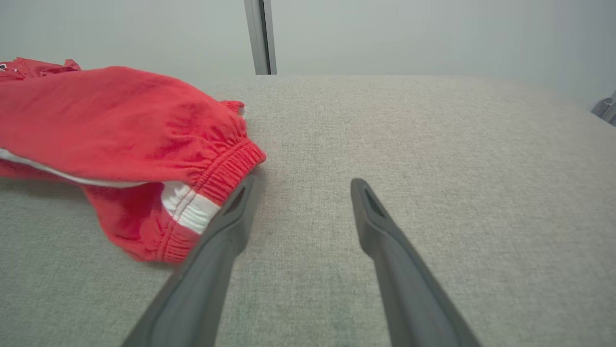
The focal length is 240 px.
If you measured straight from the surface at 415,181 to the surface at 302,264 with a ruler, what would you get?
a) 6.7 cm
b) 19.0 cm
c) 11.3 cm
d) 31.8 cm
c
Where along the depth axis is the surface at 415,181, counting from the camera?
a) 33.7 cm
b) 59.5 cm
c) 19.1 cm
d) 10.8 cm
c
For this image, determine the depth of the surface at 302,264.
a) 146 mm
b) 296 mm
a
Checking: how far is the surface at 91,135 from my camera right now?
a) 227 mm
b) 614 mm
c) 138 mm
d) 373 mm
c
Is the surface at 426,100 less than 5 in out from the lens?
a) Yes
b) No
b
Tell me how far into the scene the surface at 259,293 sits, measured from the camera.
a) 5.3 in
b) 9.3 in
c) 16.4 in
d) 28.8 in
a
